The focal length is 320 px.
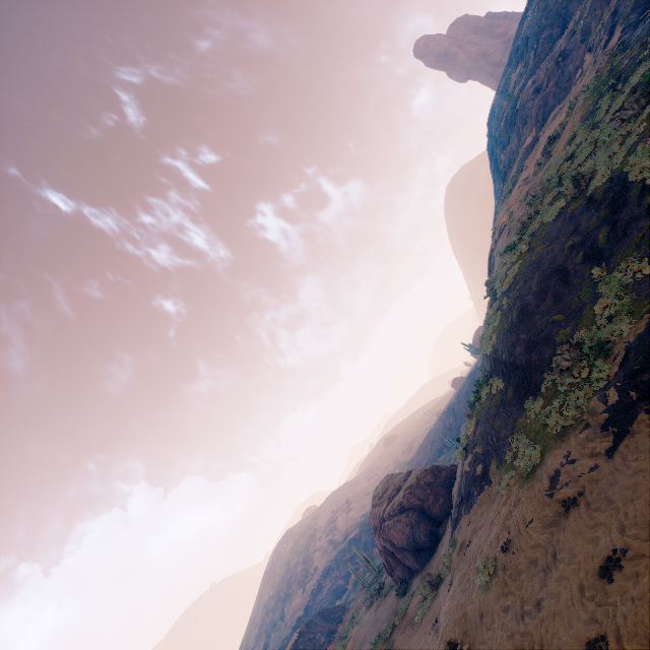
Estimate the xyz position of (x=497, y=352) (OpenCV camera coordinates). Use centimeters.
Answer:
(813, 132, 1534)

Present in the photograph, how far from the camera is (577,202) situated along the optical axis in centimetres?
1380

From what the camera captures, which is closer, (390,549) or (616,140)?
(616,140)

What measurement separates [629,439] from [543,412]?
11.0 feet

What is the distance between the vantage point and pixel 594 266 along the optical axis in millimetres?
10930

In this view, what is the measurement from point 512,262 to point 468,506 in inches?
476

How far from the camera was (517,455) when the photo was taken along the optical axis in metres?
12.2

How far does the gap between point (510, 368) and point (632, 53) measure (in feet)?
56.5

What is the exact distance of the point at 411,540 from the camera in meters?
20.0

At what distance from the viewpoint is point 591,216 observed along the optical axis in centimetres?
1245

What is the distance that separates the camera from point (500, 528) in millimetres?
10242

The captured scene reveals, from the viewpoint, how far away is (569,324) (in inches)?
463

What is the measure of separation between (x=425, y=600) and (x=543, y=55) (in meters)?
48.9

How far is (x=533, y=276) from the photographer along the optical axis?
47.3 feet

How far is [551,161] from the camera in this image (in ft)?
70.8

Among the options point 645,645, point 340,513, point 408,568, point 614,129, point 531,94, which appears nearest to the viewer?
point 645,645

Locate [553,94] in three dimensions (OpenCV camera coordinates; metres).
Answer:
(20.64, -20.83, 29.42)

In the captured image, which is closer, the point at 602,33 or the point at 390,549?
the point at 390,549

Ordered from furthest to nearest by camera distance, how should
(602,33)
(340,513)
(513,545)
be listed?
(340,513) > (602,33) > (513,545)

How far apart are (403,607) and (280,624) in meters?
61.7

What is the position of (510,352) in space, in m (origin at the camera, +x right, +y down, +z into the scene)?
(8.16, 1.23, 14.30)

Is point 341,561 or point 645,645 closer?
point 645,645

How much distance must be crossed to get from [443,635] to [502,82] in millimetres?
67692
